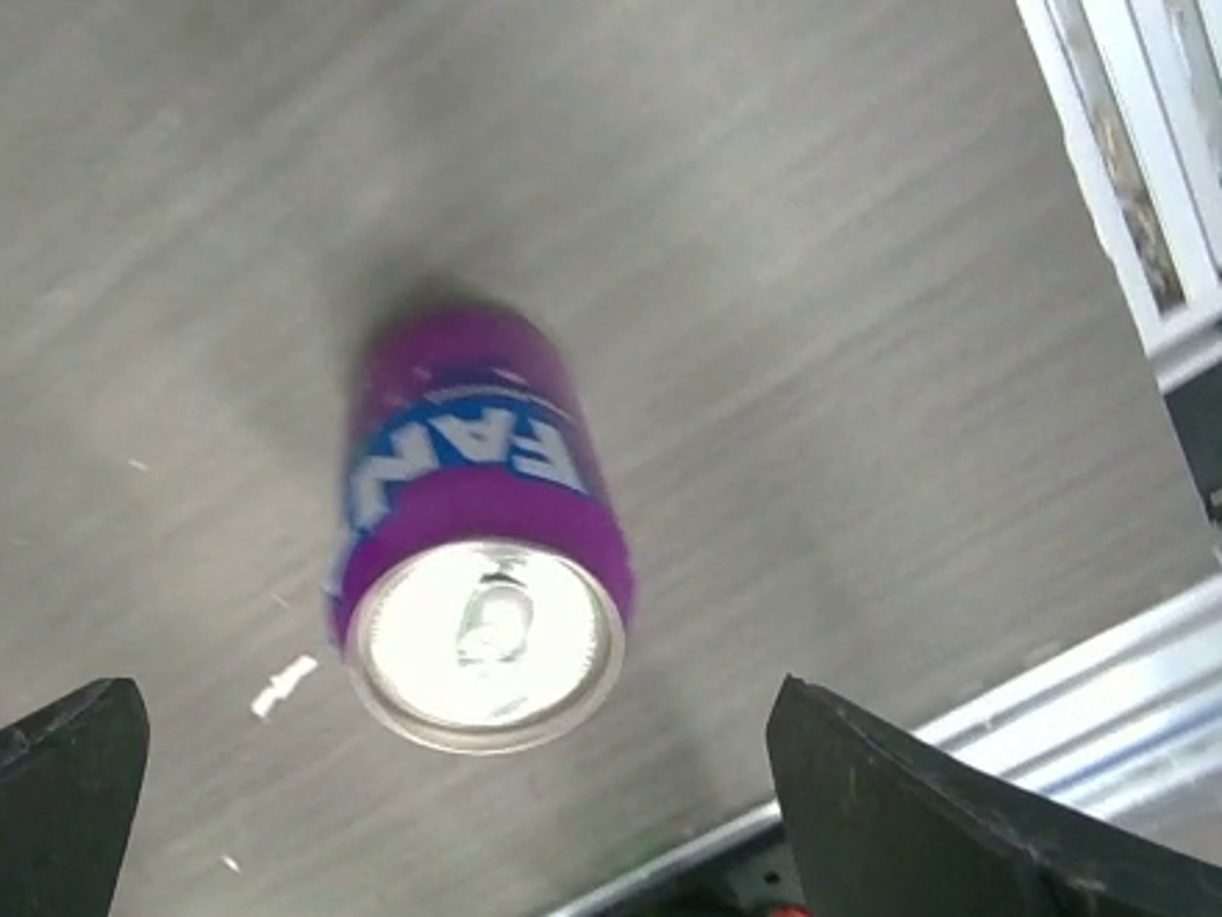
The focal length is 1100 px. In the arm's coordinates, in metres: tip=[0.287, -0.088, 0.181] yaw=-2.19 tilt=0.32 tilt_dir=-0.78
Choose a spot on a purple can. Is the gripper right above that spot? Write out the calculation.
Purple can: at (479, 590)
Going straight down, the gripper lands at: (435, 422)
Error right in the picture ≈ 0.008 m
Error up in the picture ≈ -0.019 m
Picture right, in the arm's axes = (cos(yaw), sin(yaw)) = (cos(-2.19), sin(-2.19)) = (-0.580, -0.814)
Picture up, in the arm's axes = (-sin(yaw), cos(yaw)) = (0.814, -0.580)
Move = error right × picture right + error up × picture up = 0.008 × (-0.580, -0.814) + (-0.019) × (0.814, -0.580) = (-0.020, 0.005) m
Goal = tip + move = (0.287, -0.088) + (-0.020, 0.005) = (0.267, -0.083) m
Length of the move = √((-0.020)² + 0.005²) = 0.021 m
Lined up (within 0.02 m)? 0.021 ≥ 0.02, so no
